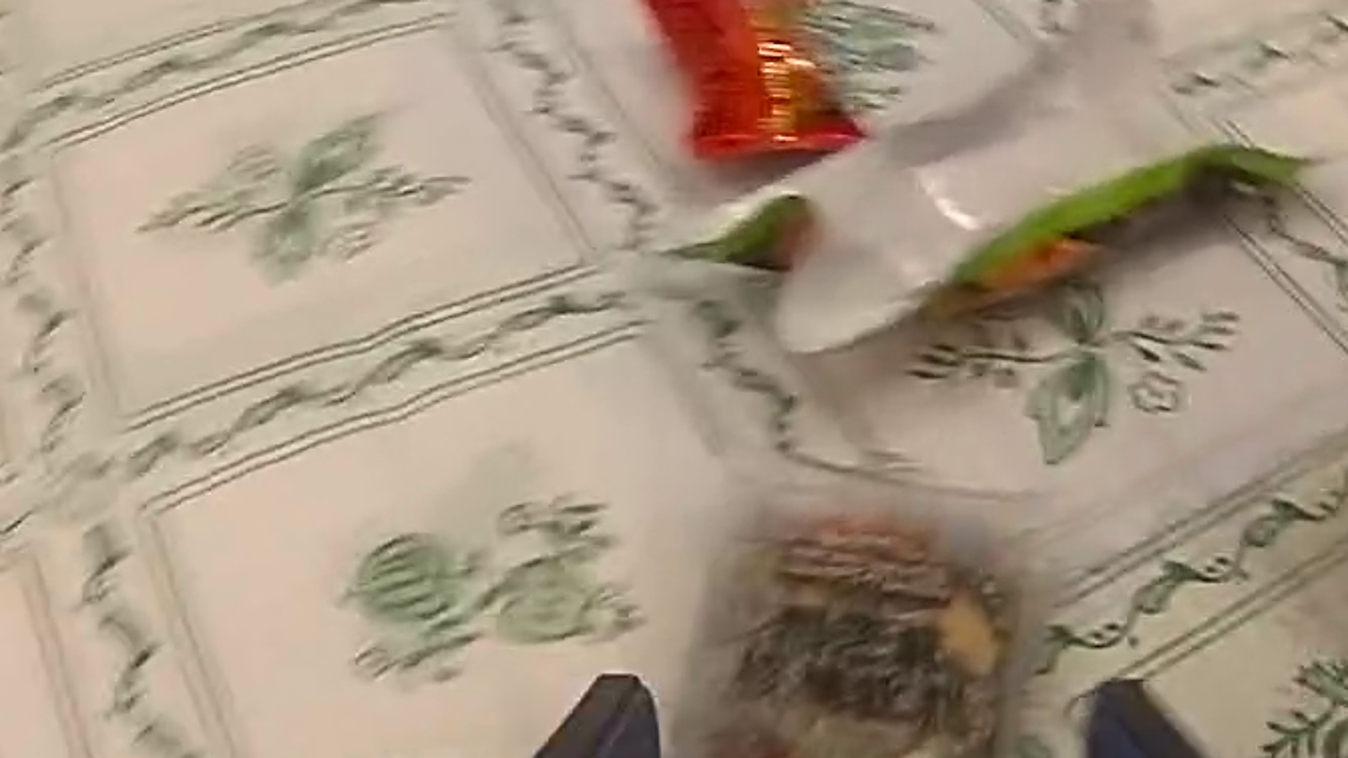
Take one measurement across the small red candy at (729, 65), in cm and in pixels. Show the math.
Actual span ≈ 2.8 cm
Opposite edges: (677, 82), (824, 35)
Span in the image = √((824 - 677)² + (82 - 35)²) = 154 px
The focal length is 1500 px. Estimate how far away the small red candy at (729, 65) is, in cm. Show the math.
Distance = focal length × actual span / span in the image = 1500 × 2.8 / 154 = 27.3 cm
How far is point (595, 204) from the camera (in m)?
0.250
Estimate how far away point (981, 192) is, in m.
0.226
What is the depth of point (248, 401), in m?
0.213
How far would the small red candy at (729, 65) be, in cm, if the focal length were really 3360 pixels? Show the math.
Distance = focal length × actual span / span in the image = 3360 × 2.8 / 154 = 61.1 cm
